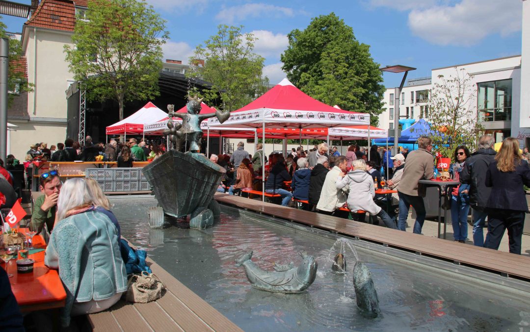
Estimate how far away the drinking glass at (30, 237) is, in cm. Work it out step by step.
Edges: (28, 230), (31, 247)
Real span ≈ 15.4 cm
Apparent span = √((31 - 28)² + (247 - 230)²) = 17 px
Focal length ≈ 440 px
Depth = focal length × real span / apparent span = 440 × 15.4 / 17 = 398.6 cm
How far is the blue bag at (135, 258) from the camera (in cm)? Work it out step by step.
Edges: (123, 238), (132, 274)
Real span ≈ 31.7 cm
Apparent span = √((132 - 123)² + (274 - 238)²) = 37 px
Depth = focal length × real span / apparent span = 440 × 31.7 / 37 = 377.0 cm
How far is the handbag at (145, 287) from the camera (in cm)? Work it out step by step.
Edges: (127, 289), (165, 289)
Real span ≈ 29.3 cm
Apparent span = 165 - 127 = 38 px
Depth = focal length × real span / apparent span = 440 × 29.3 / 38 = 339.3 cm
